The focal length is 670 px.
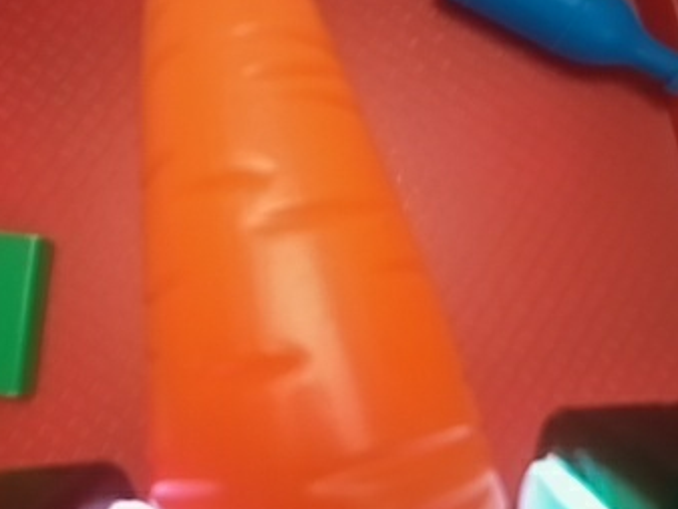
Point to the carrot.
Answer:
[278,306]

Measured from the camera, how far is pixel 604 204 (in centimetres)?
28.1

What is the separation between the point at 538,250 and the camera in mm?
277

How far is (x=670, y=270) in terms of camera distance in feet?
0.915

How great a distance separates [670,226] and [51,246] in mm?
258

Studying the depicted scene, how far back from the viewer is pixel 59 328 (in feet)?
0.857

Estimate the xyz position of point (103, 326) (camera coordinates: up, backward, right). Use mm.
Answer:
(-29, -262, -94)

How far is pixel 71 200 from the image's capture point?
26.8cm

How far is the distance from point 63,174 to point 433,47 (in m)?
0.163

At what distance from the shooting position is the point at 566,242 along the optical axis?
0.911ft

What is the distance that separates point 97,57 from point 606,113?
0.217m

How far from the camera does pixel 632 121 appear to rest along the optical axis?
0.286 meters

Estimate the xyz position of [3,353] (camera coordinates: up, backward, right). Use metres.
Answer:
(-0.037, -0.248, -0.128)

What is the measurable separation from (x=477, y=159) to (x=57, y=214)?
0.571ft

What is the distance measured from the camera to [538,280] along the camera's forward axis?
0.275 metres
